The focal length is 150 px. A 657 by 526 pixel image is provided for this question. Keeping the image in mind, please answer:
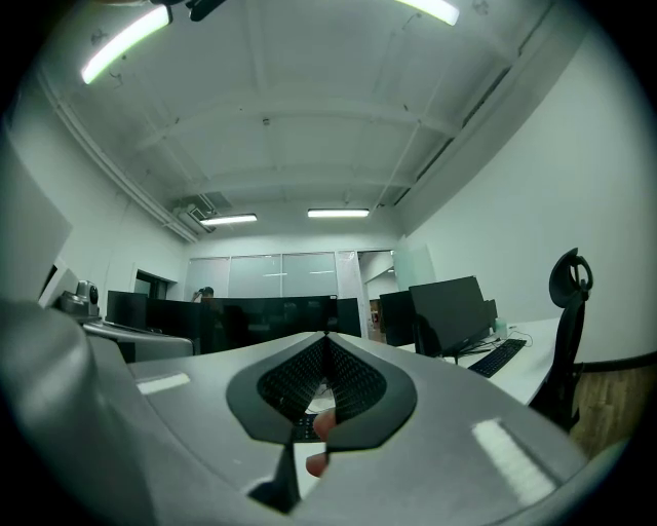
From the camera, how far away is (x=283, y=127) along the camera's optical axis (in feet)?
5.986

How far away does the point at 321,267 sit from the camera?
3.239 metres

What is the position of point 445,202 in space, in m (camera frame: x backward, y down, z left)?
(-2.147, -0.928, -1.927)

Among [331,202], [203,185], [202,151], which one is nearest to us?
[202,151]

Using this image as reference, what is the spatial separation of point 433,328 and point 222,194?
13.380 ft

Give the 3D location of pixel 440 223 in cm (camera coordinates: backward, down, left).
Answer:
(-226.2, -59.7, -189.3)

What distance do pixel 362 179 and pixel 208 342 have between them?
10.295ft

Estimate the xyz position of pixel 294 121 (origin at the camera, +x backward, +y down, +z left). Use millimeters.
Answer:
(-1752, -1947, 497)

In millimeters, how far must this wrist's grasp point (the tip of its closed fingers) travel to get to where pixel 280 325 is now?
541

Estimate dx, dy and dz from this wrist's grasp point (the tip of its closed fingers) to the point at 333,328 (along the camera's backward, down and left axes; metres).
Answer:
(-0.481, 0.225, -0.023)

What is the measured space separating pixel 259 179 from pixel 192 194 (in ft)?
5.076

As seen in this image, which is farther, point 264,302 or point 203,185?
point 203,185

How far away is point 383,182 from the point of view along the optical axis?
9.267ft

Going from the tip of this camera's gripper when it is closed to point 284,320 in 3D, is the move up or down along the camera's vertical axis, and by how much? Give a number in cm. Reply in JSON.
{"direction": "down", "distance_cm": 19.0}

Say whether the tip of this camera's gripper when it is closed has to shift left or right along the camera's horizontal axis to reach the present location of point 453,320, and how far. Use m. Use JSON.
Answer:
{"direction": "right", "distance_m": 0.663}

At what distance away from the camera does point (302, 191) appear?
324.3 centimetres

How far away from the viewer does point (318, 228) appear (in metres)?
3.493

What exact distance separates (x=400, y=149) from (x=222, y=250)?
4.180 meters

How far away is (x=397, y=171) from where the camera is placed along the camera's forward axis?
277.2 centimetres

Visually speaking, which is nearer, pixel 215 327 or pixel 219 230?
pixel 215 327

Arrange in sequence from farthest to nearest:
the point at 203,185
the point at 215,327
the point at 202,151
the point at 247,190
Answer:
1. the point at 247,190
2. the point at 203,185
3. the point at 202,151
4. the point at 215,327

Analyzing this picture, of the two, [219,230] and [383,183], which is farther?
[219,230]

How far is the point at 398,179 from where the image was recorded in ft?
9.315

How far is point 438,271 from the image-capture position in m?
2.369

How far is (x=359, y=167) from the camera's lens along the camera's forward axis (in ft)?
8.916

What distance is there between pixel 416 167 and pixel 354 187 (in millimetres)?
1362

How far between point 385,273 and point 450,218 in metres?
1.841
